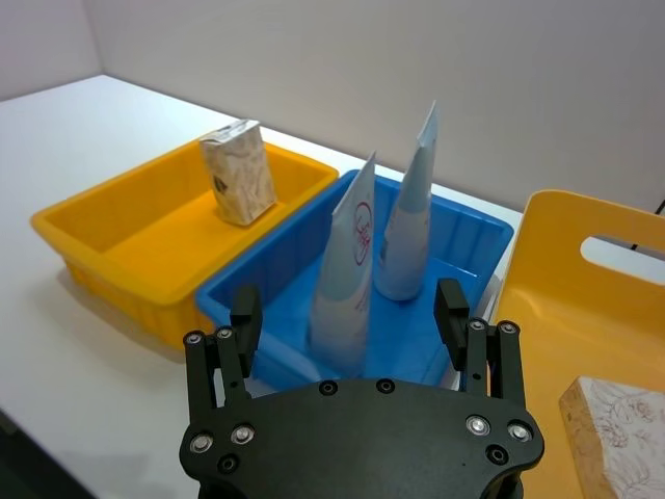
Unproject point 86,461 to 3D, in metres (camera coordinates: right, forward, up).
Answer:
(-0.163, 0.266, -0.141)

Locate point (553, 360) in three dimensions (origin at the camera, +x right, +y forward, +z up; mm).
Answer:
(186, 343, -96)

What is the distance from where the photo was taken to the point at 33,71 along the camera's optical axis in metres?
0.730

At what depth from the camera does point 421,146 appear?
26.6 cm

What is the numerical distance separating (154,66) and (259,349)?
2.169 feet

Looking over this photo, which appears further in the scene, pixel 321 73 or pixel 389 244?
pixel 321 73

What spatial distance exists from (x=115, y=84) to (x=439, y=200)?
670mm

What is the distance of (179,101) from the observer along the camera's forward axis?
0.709 meters

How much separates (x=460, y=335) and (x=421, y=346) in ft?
0.672

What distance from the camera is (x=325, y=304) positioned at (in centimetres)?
23.5

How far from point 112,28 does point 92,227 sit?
525 mm

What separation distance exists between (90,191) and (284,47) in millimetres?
313

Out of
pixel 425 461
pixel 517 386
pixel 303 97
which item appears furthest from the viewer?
pixel 303 97

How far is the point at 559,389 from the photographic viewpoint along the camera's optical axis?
32.4 centimetres

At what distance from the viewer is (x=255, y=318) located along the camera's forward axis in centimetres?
16.0

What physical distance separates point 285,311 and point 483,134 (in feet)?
0.958

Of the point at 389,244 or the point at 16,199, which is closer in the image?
the point at 389,244

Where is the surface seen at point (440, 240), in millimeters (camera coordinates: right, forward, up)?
(109, 421, 7)

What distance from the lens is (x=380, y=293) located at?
380mm

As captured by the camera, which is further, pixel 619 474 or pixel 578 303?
pixel 578 303

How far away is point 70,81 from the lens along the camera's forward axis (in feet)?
2.560

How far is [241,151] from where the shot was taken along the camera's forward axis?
0.414 metres

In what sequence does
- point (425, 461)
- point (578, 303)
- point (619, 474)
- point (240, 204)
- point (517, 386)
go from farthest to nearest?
point (240, 204) > point (578, 303) > point (619, 474) > point (517, 386) > point (425, 461)
